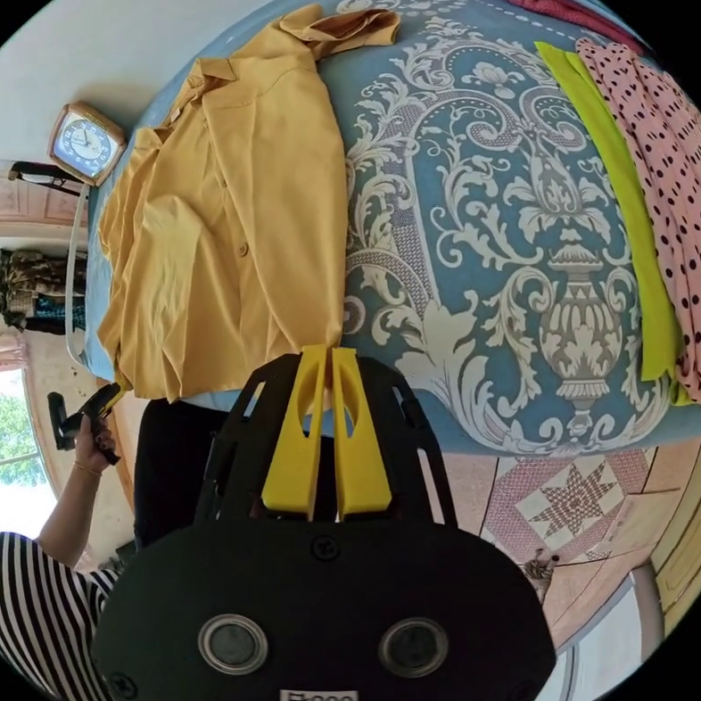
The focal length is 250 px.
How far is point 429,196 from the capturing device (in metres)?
0.185

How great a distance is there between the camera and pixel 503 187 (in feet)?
0.524

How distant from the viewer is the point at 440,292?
187mm

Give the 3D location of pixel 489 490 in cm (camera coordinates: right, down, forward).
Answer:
(48.2, 46.4, 70.7)

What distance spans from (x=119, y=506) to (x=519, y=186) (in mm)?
4464

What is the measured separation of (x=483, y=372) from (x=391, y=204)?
158 millimetres

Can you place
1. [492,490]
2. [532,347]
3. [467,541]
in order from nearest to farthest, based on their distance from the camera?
[467,541] < [532,347] < [492,490]

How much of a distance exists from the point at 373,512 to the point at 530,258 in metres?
0.199

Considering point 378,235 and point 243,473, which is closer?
point 243,473

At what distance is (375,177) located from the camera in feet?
0.666

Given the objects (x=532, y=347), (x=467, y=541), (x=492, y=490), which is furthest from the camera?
(x=492, y=490)

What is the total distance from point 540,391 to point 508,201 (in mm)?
149

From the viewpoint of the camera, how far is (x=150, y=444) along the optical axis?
13.72 inches

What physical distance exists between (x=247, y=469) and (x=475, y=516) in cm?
99.3

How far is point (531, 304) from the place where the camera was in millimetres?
160

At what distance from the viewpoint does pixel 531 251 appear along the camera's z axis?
0.515 ft

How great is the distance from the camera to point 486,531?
0.704 metres

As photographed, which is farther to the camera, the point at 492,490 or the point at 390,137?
the point at 492,490

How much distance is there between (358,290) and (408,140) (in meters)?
0.157

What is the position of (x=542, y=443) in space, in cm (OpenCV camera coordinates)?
(15.7, 7.3, 16.2)

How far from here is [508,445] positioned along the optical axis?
0.577 feet

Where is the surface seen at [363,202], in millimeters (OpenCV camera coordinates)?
(14, -136, 209)
